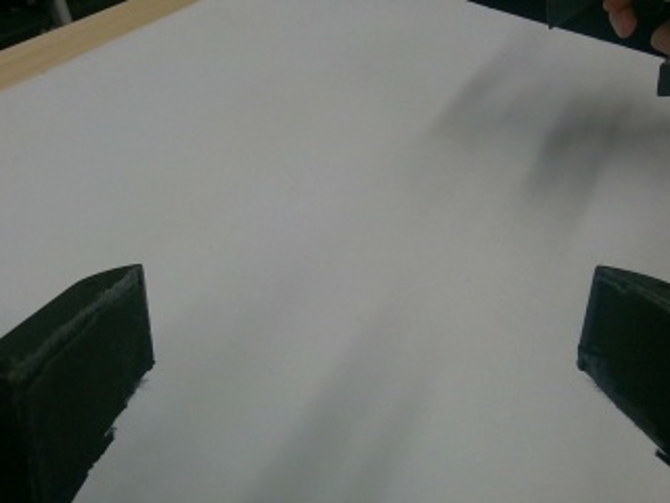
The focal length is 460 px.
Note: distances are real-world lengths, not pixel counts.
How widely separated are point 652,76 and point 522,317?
1.164ft

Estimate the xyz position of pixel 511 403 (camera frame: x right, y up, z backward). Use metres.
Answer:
(0.087, -0.075, -0.226)

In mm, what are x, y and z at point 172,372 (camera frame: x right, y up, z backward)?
(-79, -58, -218)

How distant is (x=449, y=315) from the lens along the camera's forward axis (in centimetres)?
25.5

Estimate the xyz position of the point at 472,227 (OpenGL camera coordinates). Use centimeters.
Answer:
(8.9, 1.6, -29.9)

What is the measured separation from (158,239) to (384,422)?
164mm

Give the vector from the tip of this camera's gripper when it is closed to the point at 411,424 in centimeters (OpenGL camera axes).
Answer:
(2.9, -7.4, -10.1)

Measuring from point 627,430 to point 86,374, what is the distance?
248mm

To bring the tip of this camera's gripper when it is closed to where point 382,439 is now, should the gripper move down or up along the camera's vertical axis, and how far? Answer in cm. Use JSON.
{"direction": "down", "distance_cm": 7.9}

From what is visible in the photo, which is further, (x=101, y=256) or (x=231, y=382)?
(x=101, y=256)

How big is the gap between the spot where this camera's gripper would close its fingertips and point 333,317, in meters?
0.136

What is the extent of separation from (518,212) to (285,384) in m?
0.197

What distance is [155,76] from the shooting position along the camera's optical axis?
1.236ft

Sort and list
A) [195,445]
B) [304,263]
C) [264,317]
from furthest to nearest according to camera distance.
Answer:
[304,263] > [264,317] > [195,445]

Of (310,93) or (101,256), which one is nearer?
(101,256)

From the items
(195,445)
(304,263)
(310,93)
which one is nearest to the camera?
(195,445)

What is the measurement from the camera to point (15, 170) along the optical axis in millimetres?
294

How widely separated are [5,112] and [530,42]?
0.486 meters

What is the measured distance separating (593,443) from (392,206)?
172 mm

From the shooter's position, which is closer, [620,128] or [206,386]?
[206,386]

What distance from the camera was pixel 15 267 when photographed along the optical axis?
0.809 feet

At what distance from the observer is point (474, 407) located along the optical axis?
222 mm

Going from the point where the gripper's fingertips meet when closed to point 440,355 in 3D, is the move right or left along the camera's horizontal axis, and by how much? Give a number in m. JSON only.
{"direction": "right", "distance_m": 0.048}

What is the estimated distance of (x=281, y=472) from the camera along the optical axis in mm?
195

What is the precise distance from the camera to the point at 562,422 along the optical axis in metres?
0.223

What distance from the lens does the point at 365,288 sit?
0.856 ft

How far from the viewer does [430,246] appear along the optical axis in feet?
0.936
